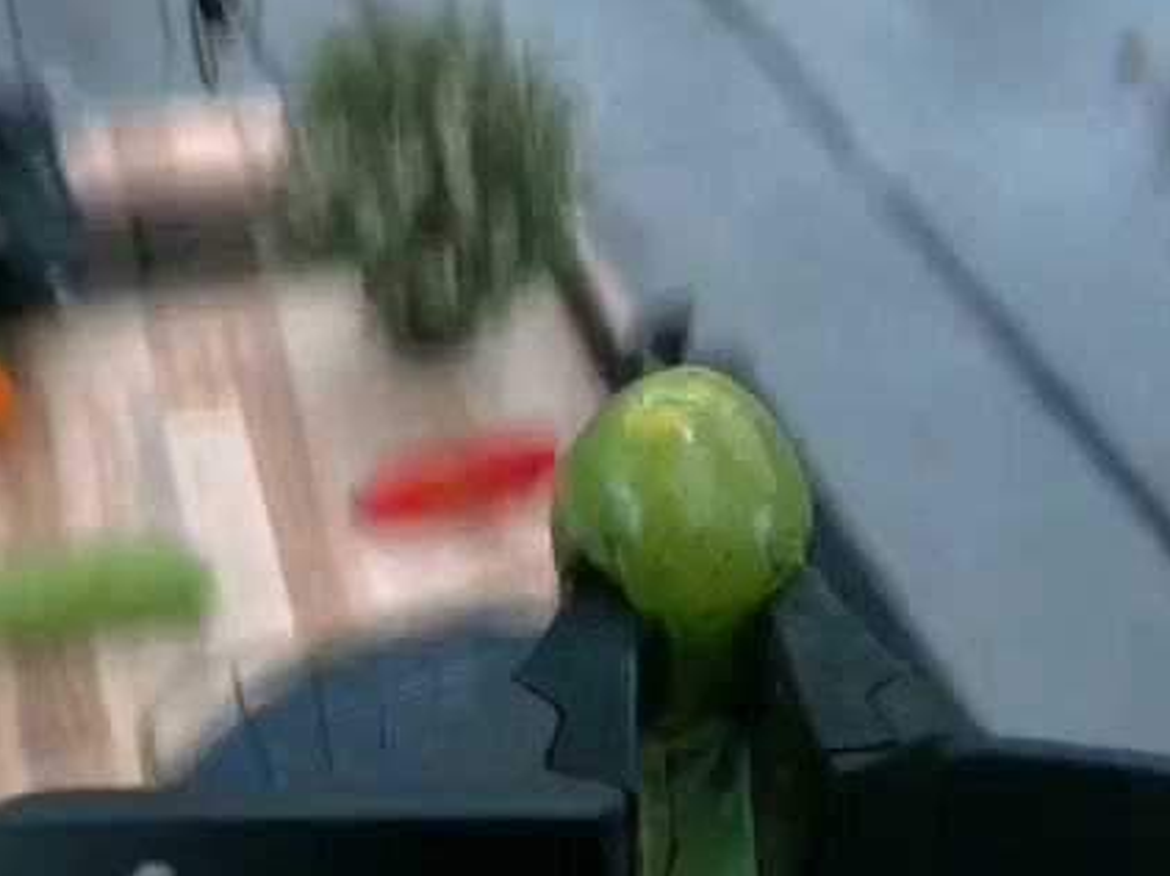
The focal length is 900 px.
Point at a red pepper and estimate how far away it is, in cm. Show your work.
Location: (464, 475)
Edges: (451, 442), (464, 513)
Size in pixels = √((464 − 451)² + (513 − 442)²) = 72 px
Actual size ≈ 4.2 cm
Distance from the camera = focal length × actual size ÷ size in pixels = 900 × 4.2 ÷ 72 = 52.5 cm
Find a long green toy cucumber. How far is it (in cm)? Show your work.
Location: (51, 591)
Edges: (73, 546), (85, 631)
Size in pixels = √((85 − 73)² + (631 − 546)²) = 86 px
Actual size ≈ 4.4 cm
Distance from the camera = focal length × actual size ÷ size in pixels = 900 × 4.4 ÷ 86 = 46.0 cm
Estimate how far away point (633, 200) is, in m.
2.053
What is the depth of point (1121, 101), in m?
2.697
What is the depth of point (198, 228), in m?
0.595
